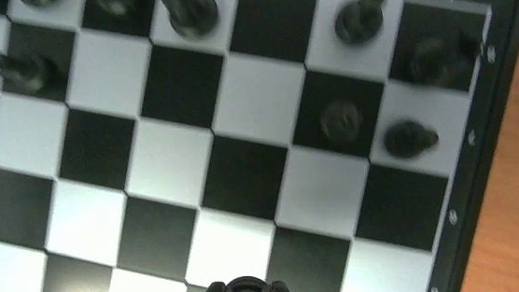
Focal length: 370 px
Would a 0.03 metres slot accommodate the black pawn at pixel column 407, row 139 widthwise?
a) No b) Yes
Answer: b
